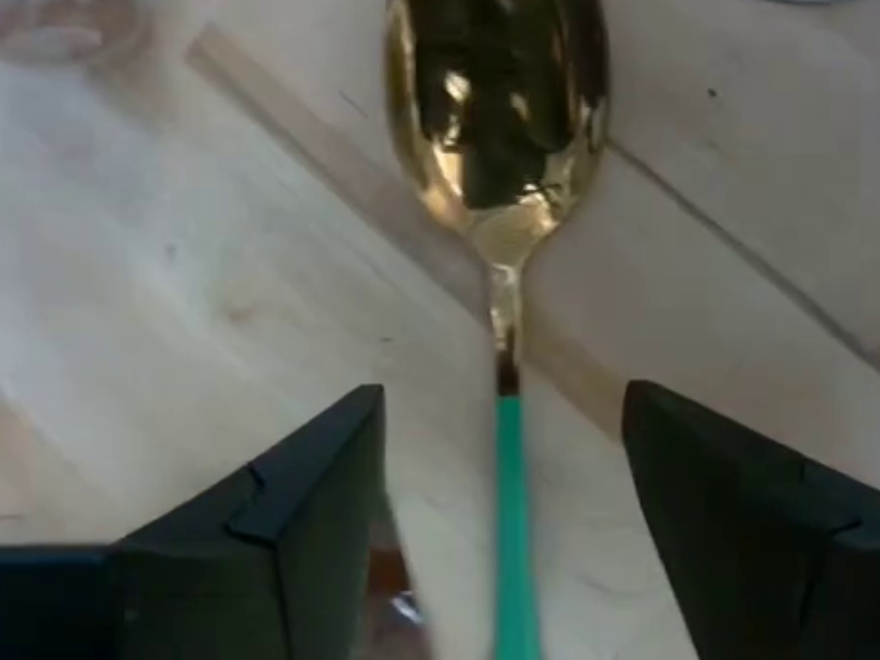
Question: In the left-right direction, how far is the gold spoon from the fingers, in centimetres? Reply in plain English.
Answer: The horizontal offset in the image from the tool tip to the gold spoon is 0.4 cm left.

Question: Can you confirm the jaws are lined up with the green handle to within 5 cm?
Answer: yep

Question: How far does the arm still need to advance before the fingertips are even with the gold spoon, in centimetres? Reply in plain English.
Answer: Ignoring sideways offset, the gold spoon is ahead of the fingertips along the gripper's axis by 2.3 cm.

